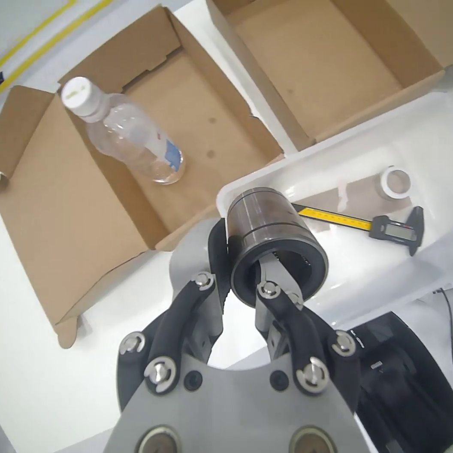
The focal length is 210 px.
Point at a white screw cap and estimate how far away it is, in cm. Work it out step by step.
Pixel: (78, 97)
Opposite edges: (65, 84), (98, 109)
Size in pixels = √((98 − 65)² + (109 − 84)²) = 41 px
Real size ≈ 3.2 cm
Distance = focal length × real size / size in pixels = 210 × 3.2 / 41 = 16.4 cm
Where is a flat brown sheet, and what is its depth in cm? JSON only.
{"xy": [351, 193], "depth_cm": 30.9}
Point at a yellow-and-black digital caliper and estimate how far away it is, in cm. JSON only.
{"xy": [390, 230], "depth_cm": 28.5}
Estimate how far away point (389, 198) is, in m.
0.29
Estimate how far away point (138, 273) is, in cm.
34.2
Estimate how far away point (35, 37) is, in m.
1.44
